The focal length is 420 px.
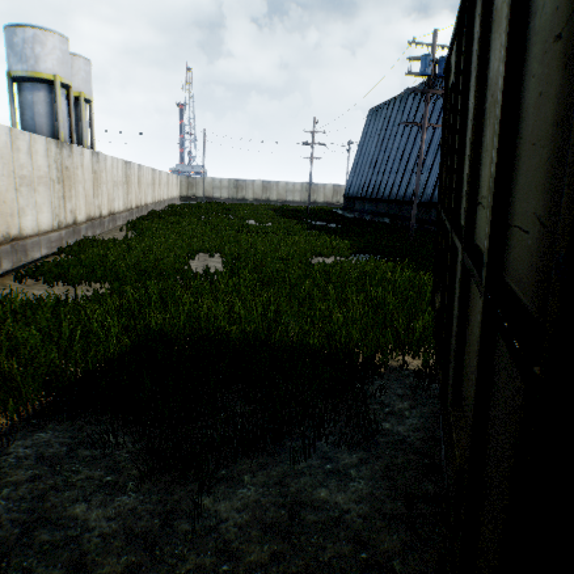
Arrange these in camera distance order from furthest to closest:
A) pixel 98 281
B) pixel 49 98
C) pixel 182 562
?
pixel 49 98 → pixel 98 281 → pixel 182 562

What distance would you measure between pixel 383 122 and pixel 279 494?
4278cm

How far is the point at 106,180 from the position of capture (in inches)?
808

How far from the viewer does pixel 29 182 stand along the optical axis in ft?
39.4

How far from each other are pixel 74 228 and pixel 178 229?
5.48 meters

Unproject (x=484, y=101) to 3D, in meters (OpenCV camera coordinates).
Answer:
(1.03, -0.97, 2.21)

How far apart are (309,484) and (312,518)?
401 millimetres

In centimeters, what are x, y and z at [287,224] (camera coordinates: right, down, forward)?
(1, -411, 2770)

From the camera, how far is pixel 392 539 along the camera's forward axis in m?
3.20

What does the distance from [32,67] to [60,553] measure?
116ft

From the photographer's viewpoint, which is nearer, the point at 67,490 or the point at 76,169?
the point at 67,490

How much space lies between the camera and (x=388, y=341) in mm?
7016

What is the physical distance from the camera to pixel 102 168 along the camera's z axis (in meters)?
19.8

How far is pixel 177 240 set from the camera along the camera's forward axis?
1622cm

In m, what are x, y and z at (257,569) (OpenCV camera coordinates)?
(-0.21, 1.95, 2.88)

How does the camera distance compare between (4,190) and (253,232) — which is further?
(253,232)

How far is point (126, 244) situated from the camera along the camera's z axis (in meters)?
15.0

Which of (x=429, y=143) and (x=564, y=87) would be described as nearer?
(x=564, y=87)

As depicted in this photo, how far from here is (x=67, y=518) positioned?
3.21 metres

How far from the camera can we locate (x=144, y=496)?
3485mm

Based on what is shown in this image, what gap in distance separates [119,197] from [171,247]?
10156mm

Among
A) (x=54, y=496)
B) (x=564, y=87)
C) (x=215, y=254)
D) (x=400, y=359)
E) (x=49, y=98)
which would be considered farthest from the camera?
(x=49, y=98)

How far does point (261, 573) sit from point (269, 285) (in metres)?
7.94
